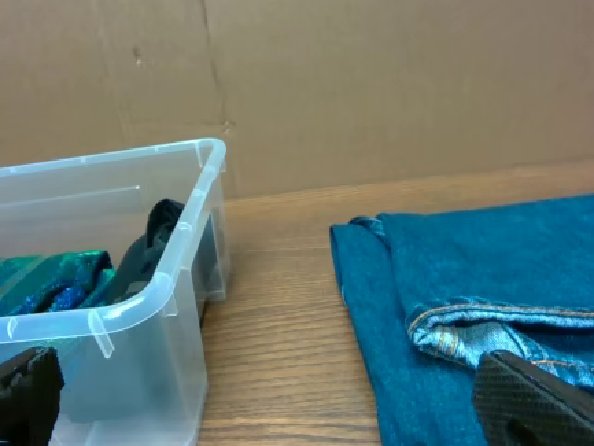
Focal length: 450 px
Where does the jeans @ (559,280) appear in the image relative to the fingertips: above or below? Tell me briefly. The jeans @ (559,280) appears above the fingertips in the image.
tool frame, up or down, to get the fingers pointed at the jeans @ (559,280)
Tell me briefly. You'd move down.
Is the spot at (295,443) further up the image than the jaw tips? No.
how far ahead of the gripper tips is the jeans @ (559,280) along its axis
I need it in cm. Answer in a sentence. Along where the gripper points, the separation between its tips and the jeans @ (559,280) is 19.3 centimetres.
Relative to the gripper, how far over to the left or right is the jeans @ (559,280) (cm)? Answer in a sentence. The side-to-side move that centers the gripper on the jeans @ (559,280) is 20.6 centimetres right.
